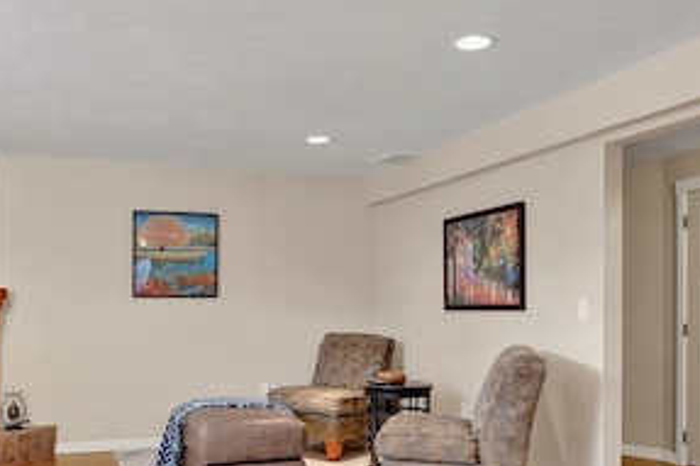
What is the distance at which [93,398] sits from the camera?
6.03 meters

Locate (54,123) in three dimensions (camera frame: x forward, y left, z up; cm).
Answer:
(493, 200, 73)

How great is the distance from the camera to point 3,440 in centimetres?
524

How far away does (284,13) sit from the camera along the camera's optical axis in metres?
3.20

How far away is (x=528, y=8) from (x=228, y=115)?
2213 millimetres

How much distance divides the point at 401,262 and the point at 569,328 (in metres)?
2.36

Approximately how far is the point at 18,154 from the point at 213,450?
3.15m

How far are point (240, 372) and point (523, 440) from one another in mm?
3258

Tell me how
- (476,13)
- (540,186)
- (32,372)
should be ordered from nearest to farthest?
(476,13)
(540,186)
(32,372)

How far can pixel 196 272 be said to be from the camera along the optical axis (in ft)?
21.4

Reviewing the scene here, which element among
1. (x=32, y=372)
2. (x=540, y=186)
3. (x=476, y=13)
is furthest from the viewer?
(x=32, y=372)

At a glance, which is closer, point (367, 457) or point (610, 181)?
point (610, 181)

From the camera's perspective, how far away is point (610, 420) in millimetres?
4225

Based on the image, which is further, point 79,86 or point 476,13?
point 79,86

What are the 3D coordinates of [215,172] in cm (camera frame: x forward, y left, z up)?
(666, 122, 53)

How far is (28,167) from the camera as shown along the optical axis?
601 cm

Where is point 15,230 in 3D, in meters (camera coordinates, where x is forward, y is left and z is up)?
(5.90, 2.75, 0.02)

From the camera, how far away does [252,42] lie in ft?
11.6

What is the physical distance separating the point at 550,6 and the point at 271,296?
13.7 ft

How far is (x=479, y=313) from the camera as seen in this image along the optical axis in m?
5.46

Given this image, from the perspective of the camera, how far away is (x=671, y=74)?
3772 millimetres

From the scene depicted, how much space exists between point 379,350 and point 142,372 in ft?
6.73

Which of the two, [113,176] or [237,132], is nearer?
[237,132]
